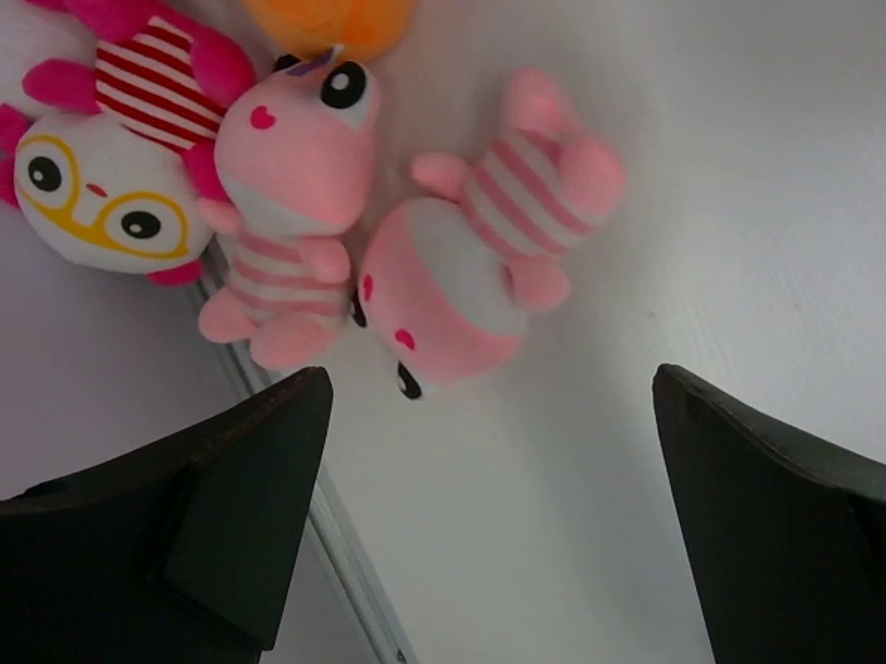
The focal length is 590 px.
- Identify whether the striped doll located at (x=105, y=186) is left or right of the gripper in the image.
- Left, as far as I can tell.
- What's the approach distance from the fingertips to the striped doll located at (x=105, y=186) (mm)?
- Still 202 millimeters.
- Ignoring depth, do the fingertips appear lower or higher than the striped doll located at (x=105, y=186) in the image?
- In the image, the fingertips appear lower than the striped doll located at (x=105, y=186).
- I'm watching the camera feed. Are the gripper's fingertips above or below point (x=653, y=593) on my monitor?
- The gripper's fingertips appear above point (x=653, y=593) in the photo.
